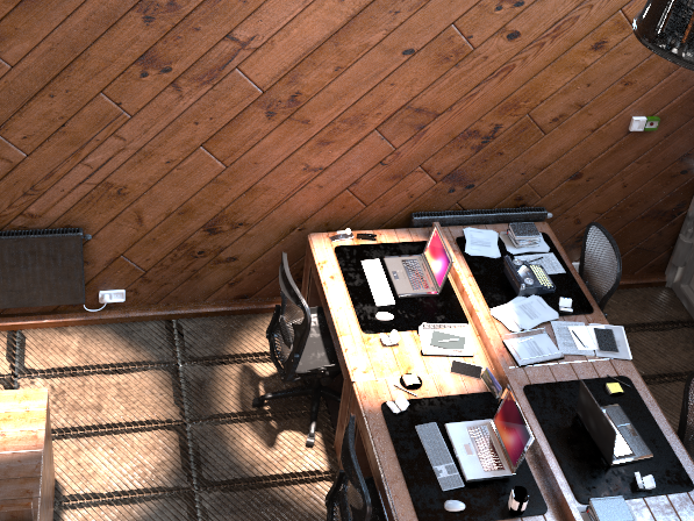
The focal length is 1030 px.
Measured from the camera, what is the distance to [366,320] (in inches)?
248

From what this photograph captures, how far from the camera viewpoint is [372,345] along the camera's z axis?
6.13m

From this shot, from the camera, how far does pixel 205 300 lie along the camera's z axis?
7247 millimetres

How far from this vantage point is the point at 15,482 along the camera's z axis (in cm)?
512

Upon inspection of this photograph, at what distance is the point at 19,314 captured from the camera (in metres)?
6.94

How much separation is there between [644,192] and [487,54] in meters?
1.85

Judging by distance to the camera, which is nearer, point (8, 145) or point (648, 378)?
point (8, 145)

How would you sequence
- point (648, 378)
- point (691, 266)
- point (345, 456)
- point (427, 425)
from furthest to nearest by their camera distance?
1. point (691, 266)
2. point (648, 378)
3. point (427, 425)
4. point (345, 456)

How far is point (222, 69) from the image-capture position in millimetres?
6104

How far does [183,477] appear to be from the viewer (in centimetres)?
618

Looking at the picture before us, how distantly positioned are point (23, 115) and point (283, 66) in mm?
1552

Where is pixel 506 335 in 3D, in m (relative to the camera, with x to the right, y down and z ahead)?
(0.97, 0.46, 6.34)

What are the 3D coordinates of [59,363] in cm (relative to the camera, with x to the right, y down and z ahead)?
(-187, 67, 677)

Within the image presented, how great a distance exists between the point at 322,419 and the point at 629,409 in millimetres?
1910

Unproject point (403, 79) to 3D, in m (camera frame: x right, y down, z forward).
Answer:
(0.36, -1.14, 6.43)

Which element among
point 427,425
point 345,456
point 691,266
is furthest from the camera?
point 691,266

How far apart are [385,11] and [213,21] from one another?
103cm

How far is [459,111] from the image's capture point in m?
6.68

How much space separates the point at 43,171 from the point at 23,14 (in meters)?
1.05

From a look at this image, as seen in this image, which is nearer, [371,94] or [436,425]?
[436,425]

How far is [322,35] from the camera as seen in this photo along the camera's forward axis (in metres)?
6.11

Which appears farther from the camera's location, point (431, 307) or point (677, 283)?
point (677, 283)

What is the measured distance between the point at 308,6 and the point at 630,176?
2.81m
